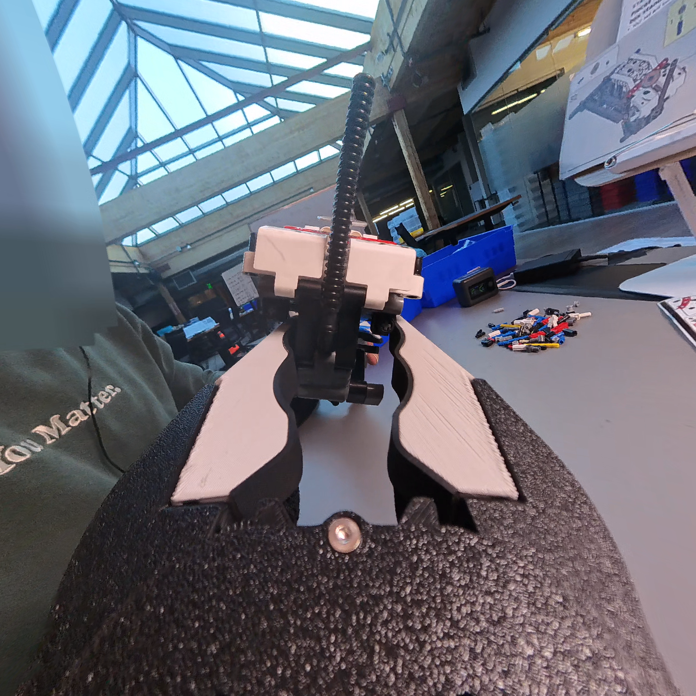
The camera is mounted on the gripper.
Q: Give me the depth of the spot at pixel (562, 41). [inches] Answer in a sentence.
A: Along the camera's viewing axis, the spot at pixel (562, 41) is 146 inches out.
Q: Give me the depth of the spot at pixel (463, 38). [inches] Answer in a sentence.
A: Along the camera's viewing axis, the spot at pixel (463, 38) is 177 inches out.
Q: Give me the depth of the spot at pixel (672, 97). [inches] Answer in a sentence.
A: Along the camera's viewing axis, the spot at pixel (672, 97) is 11 inches out.
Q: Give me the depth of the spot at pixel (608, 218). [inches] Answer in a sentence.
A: Along the camera's viewing axis, the spot at pixel (608, 218) is 148 inches out.
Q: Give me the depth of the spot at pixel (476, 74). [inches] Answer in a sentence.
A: Along the camera's viewing axis, the spot at pixel (476, 74) is 186 inches out.
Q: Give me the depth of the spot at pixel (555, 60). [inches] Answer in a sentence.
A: Along the camera's viewing axis, the spot at pixel (555, 60) is 152 inches out.
